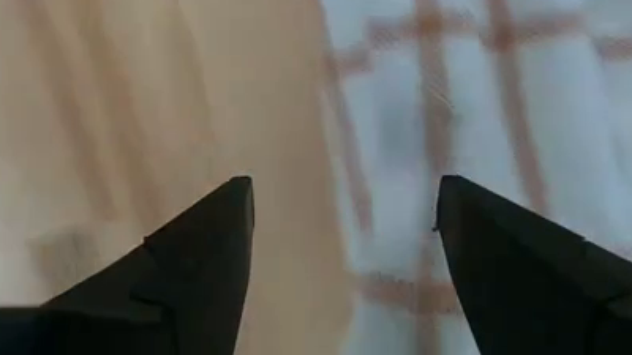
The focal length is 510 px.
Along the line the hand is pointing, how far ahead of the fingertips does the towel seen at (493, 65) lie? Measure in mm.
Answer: 58 millimeters
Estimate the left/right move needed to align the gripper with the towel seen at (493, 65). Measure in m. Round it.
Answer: right by 0.05 meters
